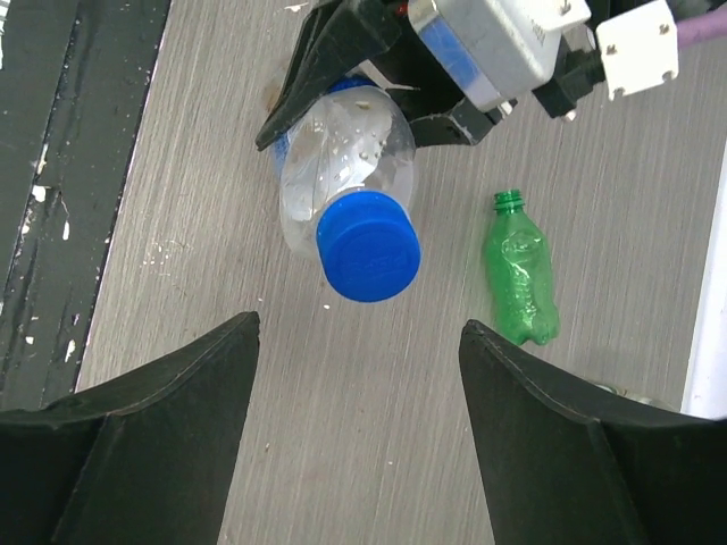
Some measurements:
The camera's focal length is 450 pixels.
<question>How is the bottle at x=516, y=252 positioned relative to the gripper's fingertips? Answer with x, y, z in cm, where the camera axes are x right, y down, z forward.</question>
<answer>[15.2, -3.7, 28.8]</answer>
